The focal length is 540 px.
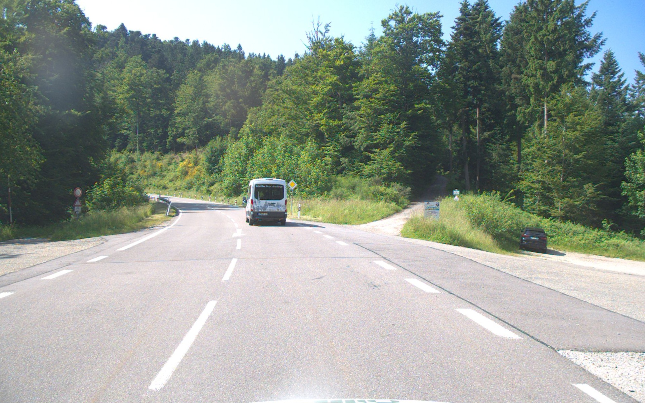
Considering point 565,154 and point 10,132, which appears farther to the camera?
point 565,154

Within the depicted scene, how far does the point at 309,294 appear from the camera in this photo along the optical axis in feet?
28.6

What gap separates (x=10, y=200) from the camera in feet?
143

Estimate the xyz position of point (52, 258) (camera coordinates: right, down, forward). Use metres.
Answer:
(-7.94, 1.66, 15.65)

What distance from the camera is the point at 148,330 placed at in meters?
6.35

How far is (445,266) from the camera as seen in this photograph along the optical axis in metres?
12.8

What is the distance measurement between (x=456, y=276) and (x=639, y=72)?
209 ft

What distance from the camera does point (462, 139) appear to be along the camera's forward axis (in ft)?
239

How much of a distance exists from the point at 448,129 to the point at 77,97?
47.6m

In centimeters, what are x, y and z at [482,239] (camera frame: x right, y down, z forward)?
(909, 230, 3187)

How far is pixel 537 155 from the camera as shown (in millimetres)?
54577

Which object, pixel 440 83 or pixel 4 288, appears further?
pixel 440 83

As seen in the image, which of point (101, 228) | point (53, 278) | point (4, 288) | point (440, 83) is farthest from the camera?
point (440, 83)

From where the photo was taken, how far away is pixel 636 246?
140ft

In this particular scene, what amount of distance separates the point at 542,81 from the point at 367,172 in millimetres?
21152

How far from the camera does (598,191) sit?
50.4m

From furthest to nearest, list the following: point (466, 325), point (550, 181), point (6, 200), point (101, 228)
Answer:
point (550, 181), point (6, 200), point (101, 228), point (466, 325)

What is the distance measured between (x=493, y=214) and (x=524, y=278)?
81.7 ft

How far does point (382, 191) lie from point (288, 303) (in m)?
44.8

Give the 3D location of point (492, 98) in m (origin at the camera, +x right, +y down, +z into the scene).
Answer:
(22.40, -12.91, 73.53)

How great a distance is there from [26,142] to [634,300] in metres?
35.2

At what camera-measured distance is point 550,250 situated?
39.5m

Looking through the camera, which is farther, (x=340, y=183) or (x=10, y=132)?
(x=340, y=183)
